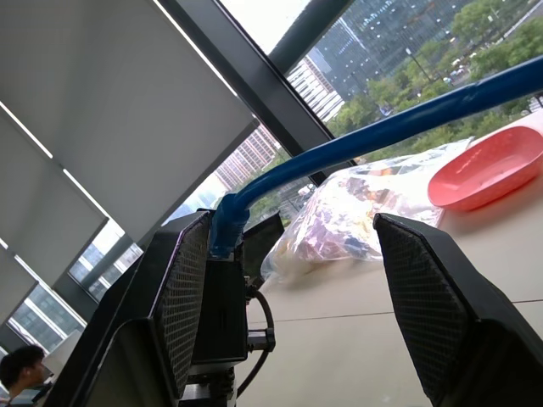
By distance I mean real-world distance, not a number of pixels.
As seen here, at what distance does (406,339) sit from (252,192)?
0.177 feet

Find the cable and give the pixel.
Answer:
(373,135)

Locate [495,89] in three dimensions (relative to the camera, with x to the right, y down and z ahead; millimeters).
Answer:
(46, -23, 67)

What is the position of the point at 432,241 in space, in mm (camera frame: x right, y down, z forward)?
(37, 8, 75)

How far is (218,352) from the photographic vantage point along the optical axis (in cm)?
16.0

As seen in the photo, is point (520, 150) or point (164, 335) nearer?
point (164, 335)

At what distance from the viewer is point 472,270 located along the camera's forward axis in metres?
0.07

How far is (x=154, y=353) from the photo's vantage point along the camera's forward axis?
0.06 m

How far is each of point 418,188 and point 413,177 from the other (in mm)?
26

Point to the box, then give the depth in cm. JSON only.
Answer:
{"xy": [218, 317], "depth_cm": 16.7}

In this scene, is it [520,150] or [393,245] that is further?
[520,150]

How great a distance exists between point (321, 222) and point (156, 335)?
0.59 meters

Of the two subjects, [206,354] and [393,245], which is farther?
[206,354]

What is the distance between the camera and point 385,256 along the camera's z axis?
9.8 cm

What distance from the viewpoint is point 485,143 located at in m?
0.49

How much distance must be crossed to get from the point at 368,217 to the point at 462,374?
0.52 metres

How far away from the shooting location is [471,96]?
70 millimetres

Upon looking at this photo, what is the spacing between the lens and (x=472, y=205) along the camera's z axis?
1.438ft

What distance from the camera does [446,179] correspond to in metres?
0.51
